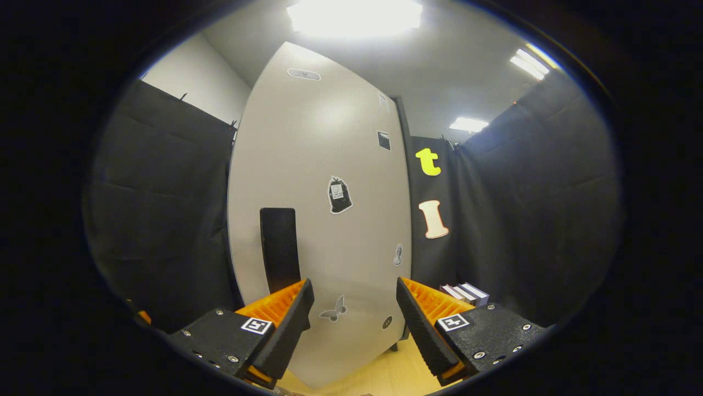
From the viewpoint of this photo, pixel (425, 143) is 1.32m away.
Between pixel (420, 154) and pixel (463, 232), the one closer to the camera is pixel (463, 232).
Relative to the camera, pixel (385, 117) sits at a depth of 0.35m.
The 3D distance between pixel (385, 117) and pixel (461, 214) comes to 0.99m.
